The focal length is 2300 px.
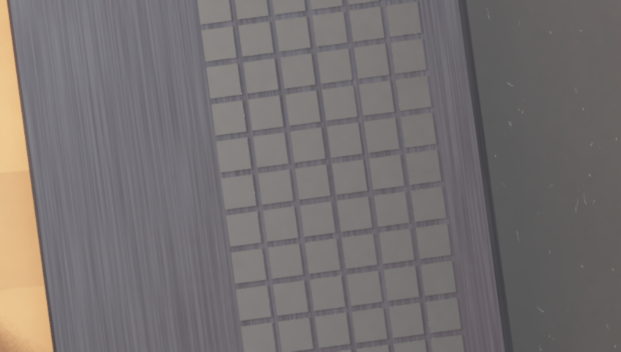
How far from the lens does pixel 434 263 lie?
3.841 feet

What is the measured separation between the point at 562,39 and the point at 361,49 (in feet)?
0.41

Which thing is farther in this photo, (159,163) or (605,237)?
(159,163)

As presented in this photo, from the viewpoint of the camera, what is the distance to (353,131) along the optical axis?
1.17 m

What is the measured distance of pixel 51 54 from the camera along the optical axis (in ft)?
3.85

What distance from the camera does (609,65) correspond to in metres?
1.05

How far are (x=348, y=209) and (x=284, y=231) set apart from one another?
3.5 cm

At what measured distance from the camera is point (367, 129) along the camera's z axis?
117.1 cm

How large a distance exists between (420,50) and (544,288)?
0.14 metres

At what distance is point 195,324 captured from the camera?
1.17m

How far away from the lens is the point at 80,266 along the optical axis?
3.844 feet

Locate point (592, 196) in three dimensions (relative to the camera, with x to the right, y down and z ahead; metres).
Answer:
(0.132, 0.010, 1.079)

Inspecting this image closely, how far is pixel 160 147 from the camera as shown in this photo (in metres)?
1.17

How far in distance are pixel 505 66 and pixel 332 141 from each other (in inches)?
3.90

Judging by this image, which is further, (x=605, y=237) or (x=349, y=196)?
(x=349, y=196)

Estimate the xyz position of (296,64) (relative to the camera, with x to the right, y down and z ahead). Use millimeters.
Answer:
(-7, -57, 1172)

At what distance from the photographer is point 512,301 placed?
115.7 centimetres

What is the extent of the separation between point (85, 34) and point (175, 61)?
4.8 cm

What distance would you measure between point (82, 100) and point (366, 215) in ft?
0.51

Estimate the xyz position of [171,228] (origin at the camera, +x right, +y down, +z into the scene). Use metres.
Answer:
(-0.071, 0.027, 1.172)
